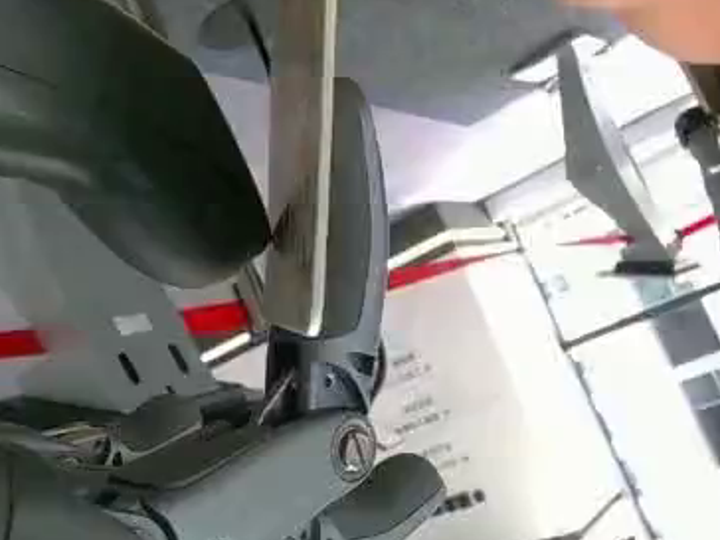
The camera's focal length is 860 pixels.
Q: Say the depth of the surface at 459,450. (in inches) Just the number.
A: 203.1
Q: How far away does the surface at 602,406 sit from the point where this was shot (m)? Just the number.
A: 5.708
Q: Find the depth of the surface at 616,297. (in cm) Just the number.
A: 567.5
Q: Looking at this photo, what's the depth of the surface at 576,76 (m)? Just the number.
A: 3.420
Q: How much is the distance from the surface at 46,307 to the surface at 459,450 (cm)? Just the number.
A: 429.2
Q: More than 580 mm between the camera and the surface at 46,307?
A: Yes.
